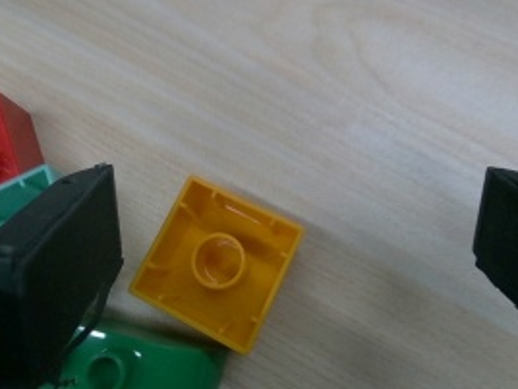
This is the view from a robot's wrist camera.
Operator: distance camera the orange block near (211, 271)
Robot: 4.1 inches
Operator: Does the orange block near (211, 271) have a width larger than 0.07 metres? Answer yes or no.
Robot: No
